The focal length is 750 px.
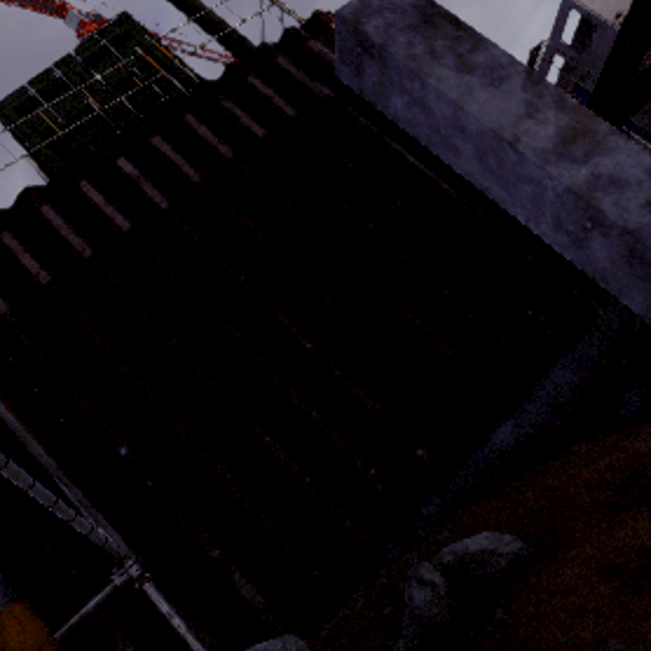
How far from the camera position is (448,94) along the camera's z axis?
15.3 ft

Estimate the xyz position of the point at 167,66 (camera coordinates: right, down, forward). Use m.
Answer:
(-2.27, -3.83, 10.95)

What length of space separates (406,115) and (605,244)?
1682mm

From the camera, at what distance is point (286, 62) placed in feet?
31.7

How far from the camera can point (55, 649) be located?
1.56 meters

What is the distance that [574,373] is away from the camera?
276 inches

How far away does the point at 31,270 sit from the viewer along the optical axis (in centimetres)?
831

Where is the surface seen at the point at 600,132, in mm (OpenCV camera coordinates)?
(1766, -1241, 4542)

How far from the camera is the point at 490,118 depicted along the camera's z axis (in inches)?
180

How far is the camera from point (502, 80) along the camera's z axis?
473cm

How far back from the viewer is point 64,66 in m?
11.1

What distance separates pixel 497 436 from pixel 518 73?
11.2 feet

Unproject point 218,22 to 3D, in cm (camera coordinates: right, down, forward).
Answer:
(-161, -474, 1143)

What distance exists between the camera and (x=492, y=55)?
4.83m
